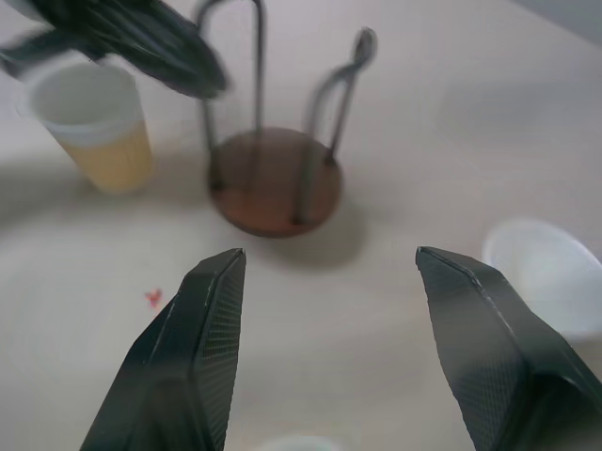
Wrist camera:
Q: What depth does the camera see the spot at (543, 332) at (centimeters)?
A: 6.3 centimeters
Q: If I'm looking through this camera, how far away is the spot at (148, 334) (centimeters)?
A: 6.5 centimeters
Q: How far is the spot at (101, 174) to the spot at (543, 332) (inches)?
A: 12.2 inches
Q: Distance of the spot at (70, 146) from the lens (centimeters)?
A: 26.8 centimeters
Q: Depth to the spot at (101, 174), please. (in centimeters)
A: 29.4 centimeters
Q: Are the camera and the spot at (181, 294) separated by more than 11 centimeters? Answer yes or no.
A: no
